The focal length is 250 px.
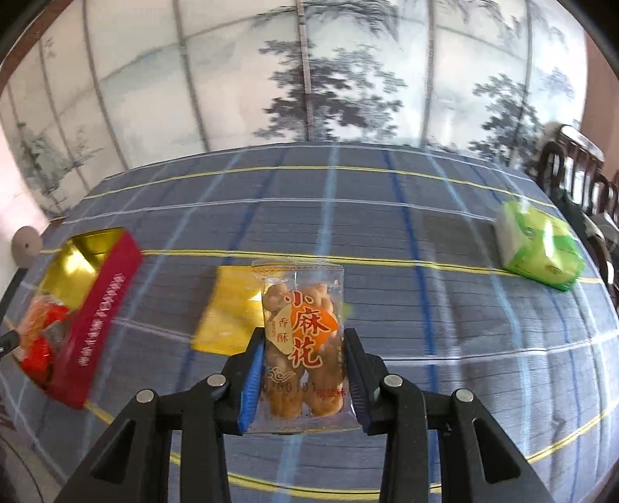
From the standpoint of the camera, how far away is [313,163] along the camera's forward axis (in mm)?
429

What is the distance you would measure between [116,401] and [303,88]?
39.55 inches

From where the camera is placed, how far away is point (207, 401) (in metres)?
0.06

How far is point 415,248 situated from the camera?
26.3 centimetres

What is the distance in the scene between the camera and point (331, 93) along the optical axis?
0.79 metres

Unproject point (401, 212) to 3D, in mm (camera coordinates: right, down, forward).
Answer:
(124, -54, 313)

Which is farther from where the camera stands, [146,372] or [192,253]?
[192,253]

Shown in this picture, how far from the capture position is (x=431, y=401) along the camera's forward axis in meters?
0.06

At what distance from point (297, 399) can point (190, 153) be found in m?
1.22

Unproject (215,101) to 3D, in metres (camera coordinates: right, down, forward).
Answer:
(-0.390, -0.645, 0.837)

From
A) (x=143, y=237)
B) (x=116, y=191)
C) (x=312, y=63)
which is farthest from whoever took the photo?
(x=312, y=63)

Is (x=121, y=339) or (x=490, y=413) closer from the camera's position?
(x=490, y=413)

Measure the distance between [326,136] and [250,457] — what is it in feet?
3.33

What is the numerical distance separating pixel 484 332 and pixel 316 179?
31.9 centimetres

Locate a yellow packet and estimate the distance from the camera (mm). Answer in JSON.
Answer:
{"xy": [229, 312], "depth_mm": 200}

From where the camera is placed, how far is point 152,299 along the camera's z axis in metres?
0.23

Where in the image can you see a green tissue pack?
[541, 253]

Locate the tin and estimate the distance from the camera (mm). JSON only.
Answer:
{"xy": [98, 312], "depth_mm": 190}

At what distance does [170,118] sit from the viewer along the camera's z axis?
2.850ft

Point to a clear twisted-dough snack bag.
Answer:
(304, 336)

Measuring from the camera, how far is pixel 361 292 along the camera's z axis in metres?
0.23
